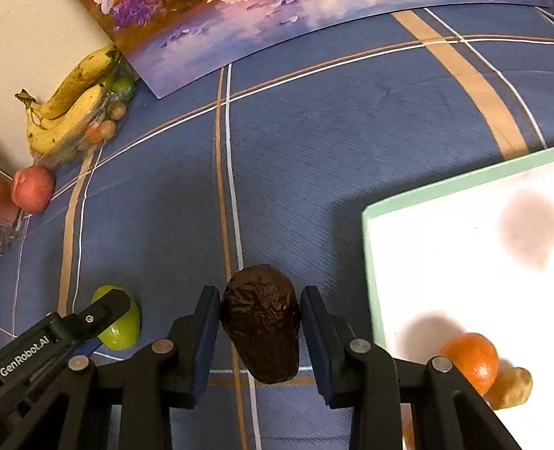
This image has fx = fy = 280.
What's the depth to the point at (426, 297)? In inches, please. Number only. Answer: 5.3
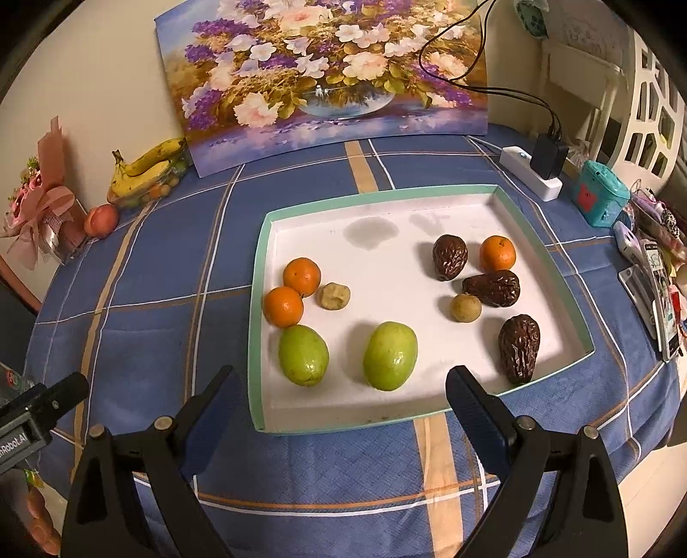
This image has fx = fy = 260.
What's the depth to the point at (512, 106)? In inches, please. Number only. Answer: 16.3
